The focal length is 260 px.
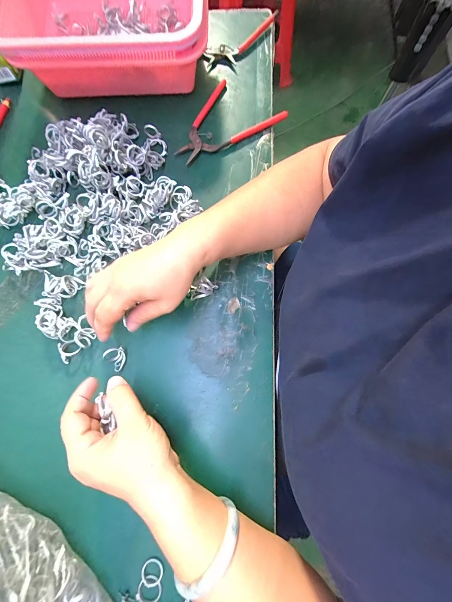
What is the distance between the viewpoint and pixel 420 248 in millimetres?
154

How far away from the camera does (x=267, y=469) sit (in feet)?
0.90

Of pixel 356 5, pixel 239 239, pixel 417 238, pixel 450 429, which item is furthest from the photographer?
pixel 356 5

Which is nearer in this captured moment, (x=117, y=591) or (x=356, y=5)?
(x=117, y=591)

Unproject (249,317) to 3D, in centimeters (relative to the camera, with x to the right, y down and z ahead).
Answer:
(2.8, 2.0, 31.2)

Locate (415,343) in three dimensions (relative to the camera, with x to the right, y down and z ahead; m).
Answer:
(0.103, 0.023, 0.141)

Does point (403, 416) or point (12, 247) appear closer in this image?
point (403, 416)

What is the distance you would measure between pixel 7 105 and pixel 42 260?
0.900 ft

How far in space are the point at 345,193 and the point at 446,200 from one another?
6.3cm

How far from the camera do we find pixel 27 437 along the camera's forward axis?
284mm

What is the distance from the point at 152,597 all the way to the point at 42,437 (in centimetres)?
18.9

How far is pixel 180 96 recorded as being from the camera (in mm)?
398

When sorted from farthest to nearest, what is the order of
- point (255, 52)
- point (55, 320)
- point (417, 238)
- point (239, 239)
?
point (255, 52), point (55, 320), point (239, 239), point (417, 238)

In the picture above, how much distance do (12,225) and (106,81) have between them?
23.6 centimetres

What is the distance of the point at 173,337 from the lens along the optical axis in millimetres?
306

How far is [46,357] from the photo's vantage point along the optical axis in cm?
31.1

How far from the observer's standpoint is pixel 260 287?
1.049 feet

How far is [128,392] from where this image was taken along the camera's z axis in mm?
235

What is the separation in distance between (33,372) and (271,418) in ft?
0.92

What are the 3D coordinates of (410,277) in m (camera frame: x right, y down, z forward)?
(0.112, -0.014, 0.158)

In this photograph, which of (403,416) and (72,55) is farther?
(72,55)

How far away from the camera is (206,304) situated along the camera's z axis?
31.7 centimetres
